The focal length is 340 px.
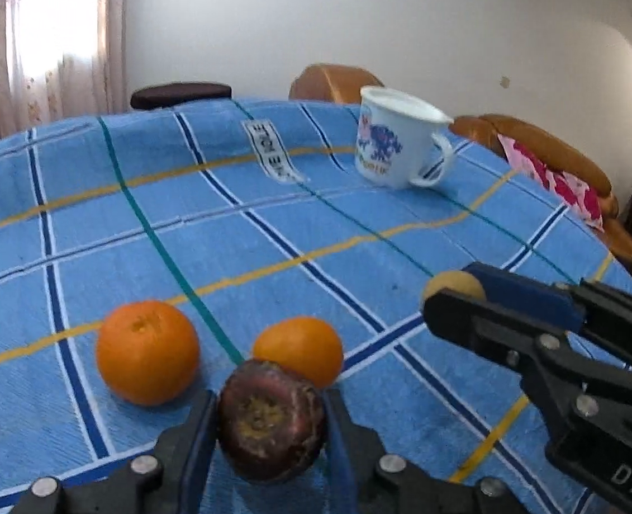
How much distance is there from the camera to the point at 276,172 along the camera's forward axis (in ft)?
1.127

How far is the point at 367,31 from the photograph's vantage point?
2004 mm

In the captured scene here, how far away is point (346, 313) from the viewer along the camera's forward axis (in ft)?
0.625

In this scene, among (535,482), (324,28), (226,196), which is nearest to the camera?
(535,482)

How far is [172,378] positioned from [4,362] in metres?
0.104

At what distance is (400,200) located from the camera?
0.345 meters

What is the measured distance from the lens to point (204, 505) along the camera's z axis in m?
0.095

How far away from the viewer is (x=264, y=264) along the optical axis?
0.215 metres

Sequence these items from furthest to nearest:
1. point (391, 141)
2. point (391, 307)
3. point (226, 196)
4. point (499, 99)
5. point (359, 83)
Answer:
1. point (499, 99)
2. point (359, 83)
3. point (391, 141)
4. point (226, 196)
5. point (391, 307)

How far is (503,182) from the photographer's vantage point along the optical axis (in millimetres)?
365

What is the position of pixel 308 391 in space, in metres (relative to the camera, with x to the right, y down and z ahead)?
(-0.002, 0.042, 0.102)

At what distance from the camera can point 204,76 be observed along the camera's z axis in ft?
6.734

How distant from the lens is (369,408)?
14.5 centimetres

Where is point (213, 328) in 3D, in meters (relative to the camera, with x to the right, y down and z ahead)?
(-0.052, 0.036, 0.166)

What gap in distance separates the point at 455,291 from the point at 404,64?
2579 millimetres

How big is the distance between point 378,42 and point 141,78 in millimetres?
1656

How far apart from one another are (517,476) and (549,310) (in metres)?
0.083

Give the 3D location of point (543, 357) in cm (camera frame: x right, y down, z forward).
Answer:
(6.6, 2.5, 7.8)

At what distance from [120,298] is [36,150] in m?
0.203

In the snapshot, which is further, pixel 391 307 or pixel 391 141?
pixel 391 141

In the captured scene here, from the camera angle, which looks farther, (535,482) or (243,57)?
(243,57)

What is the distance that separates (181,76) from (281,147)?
86.65 inches

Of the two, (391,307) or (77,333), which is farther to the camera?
(391,307)
